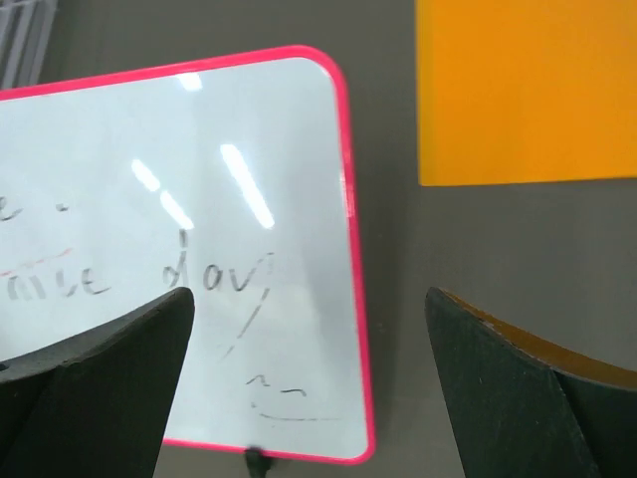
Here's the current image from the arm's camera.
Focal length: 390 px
Operator: Moving sideways, through which edge could the whiteboard @ column 200, row 176 leave the frame after the shorter trip: left or right?
Robot: left
Operator: A person stands in front of the camera, facing it. Which of their hands, left or right, is farther from the whiteboard @ column 200, row 176?
Robot: left
